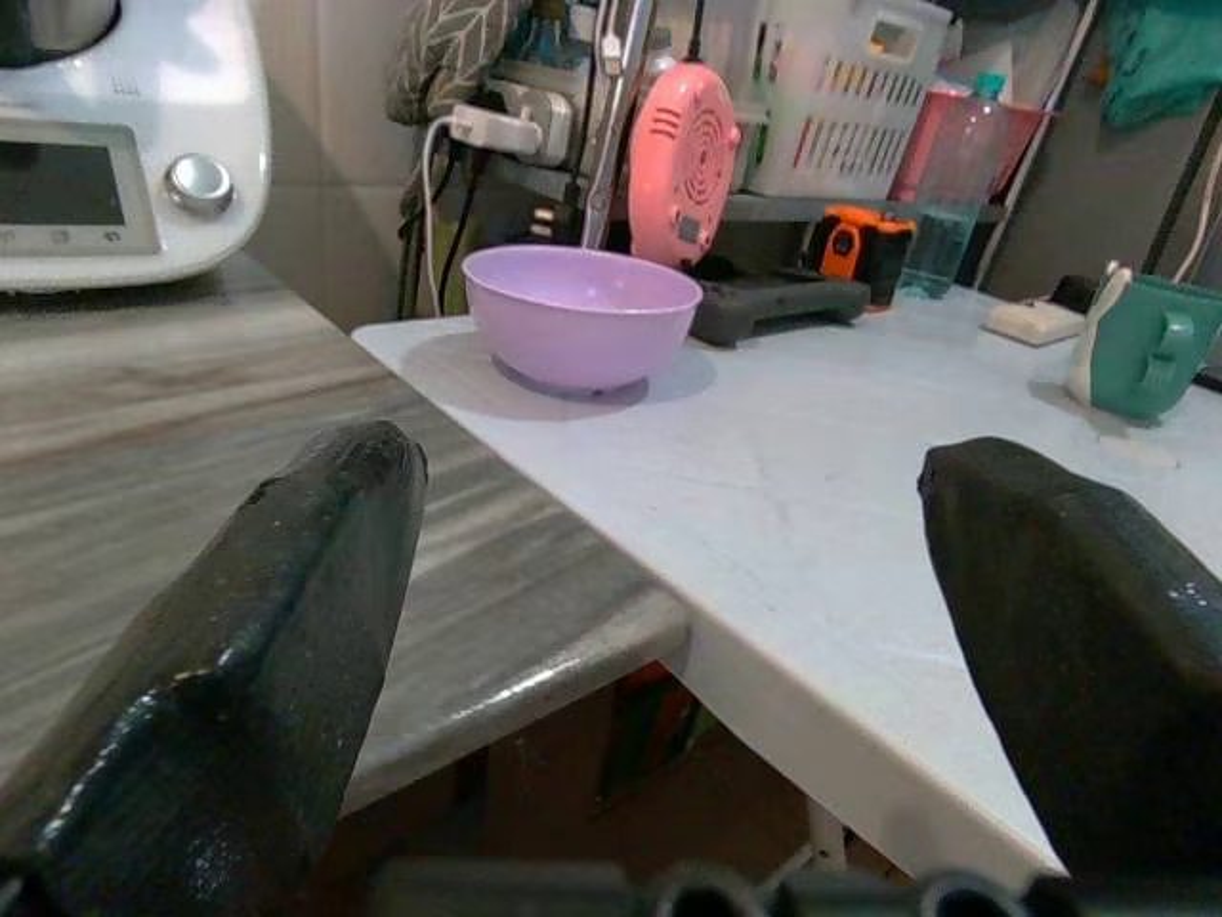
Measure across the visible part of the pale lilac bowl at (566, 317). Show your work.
Actual size ≈ 12.8 cm
Edges: (471, 312), (690, 325)
Size in the image = √((690 - 471)² + (325 - 312)²) = 219 px
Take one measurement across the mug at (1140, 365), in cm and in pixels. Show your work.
Actual size ≈ 9.7 cm
Edges: (1125, 416), (1165, 282)
Size in the image = √((1165 - 1125)² + (416 - 282)²) = 140 px
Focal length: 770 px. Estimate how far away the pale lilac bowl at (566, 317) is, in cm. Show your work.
Depth = focal length × actual size / size in the image = 770 × 12.8 / 219 = 45.0 cm
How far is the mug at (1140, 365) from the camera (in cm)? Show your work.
Depth = focal length × actual size / size in the image = 770 × 9.7 / 140 = 53.3 cm
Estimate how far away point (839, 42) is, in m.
0.708
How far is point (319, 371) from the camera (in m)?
0.438
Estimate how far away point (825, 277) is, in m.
0.688
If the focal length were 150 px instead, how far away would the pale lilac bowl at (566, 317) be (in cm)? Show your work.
Depth = focal length × actual size / size in the image = 150 × 12.8 / 219 = 8.8 cm
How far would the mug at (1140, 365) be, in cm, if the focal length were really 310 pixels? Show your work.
Depth = focal length × actual size / size in the image = 310 × 9.7 / 140 = 21.5 cm
